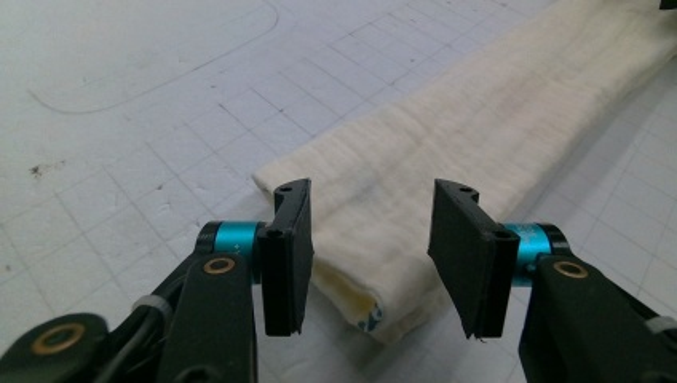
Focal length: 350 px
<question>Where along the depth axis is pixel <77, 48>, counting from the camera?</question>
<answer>0.190 m</answer>
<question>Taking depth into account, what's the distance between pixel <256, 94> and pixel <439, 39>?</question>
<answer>0.128 m</answer>
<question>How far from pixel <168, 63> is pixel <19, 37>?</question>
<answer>0.084 m</answer>
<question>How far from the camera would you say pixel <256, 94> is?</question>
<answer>0.180 m</answer>
